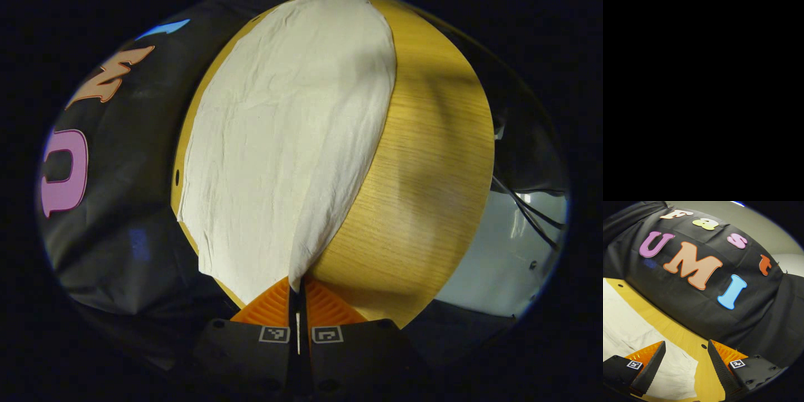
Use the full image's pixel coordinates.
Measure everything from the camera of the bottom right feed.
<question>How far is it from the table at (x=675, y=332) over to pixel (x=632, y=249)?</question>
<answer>900 millimetres</answer>
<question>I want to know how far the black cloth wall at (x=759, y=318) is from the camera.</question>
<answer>830 millimetres</answer>
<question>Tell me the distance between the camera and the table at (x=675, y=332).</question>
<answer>531 millimetres</answer>
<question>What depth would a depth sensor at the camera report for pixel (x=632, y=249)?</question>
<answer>483 millimetres</answer>
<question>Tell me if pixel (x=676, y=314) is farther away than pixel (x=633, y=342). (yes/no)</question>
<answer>Yes</answer>
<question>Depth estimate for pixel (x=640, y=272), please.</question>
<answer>572 millimetres</answer>
